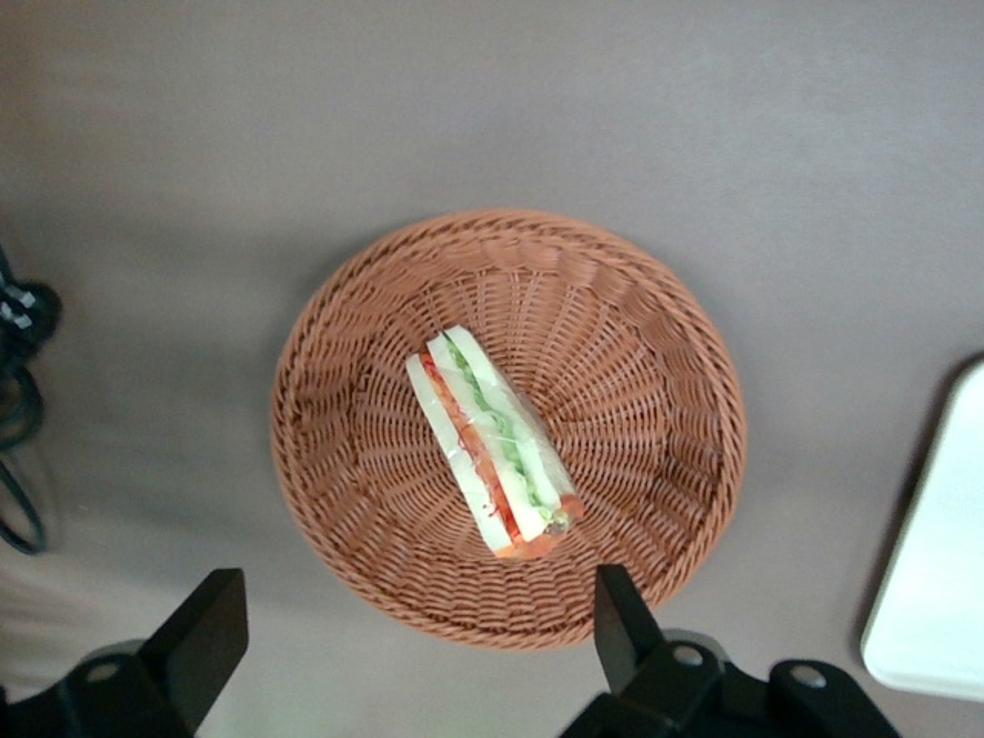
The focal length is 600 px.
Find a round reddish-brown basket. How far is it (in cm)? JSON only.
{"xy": [648, 339], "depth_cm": 38.0}
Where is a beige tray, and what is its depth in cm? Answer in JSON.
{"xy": [930, 583], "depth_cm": 42.7}
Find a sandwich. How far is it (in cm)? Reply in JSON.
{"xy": [488, 440], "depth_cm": 32.6}
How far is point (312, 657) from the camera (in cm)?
50.8
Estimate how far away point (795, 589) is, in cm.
44.5
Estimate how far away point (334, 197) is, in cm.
38.4
